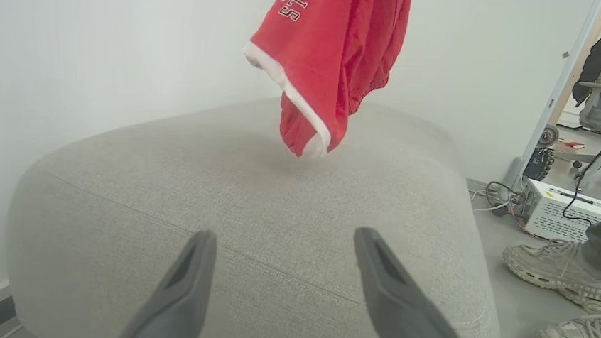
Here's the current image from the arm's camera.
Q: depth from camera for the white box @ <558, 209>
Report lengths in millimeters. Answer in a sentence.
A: Along the camera's viewing axis, the white box @ <558, 209> is 1046 millimetres out.
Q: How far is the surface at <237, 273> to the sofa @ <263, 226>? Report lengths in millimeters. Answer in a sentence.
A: The estimated distance from the sofa @ <263, 226> to the surface at <237, 273> is 56 millimetres.
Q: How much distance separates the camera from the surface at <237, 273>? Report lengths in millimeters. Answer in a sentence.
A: The depth at the surface at <237, 273> is 306 millimetres.
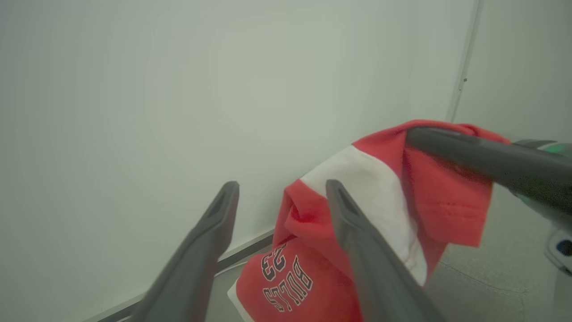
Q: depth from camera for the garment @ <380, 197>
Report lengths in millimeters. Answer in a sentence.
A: Along the camera's viewing axis, the garment @ <380, 197> is 117 millimetres out.
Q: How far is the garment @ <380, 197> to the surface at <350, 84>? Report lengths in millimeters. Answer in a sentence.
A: The estimated distance from the surface at <350, 84> to the garment @ <380, 197> is 807 millimetres.
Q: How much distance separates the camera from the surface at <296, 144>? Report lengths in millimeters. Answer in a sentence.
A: The depth at the surface at <296, 144> is 788 millimetres.
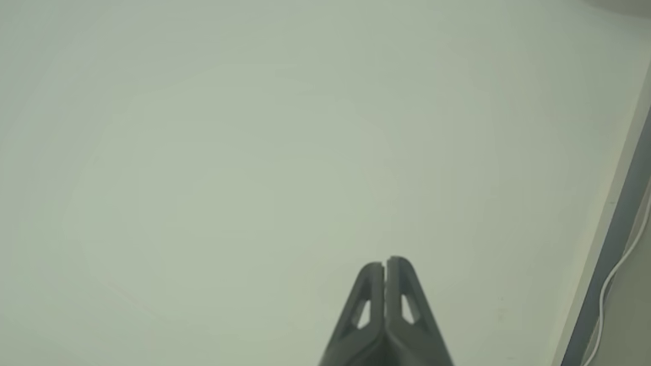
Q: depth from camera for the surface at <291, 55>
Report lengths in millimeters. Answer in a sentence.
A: Along the camera's viewing axis, the surface at <291, 55> is 619 millimetres out.
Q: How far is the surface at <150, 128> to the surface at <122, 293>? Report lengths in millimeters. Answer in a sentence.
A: The estimated distance from the surface at <122, 293> to the surface at <150, 128> is 304 millimetres.
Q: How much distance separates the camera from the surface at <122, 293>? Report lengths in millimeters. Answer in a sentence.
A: The depth at the surface at <122, 293> is 757 millimetres.
